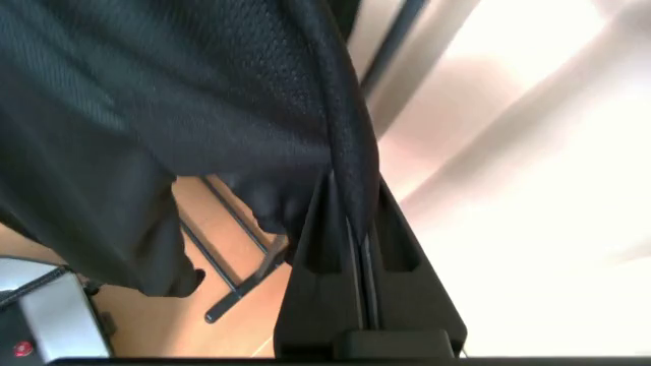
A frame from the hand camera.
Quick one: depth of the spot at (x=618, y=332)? Roughly 510 mm.
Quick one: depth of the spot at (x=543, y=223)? Close to 514 mm.
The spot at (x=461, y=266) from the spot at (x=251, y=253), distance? Roughly 718 mm.
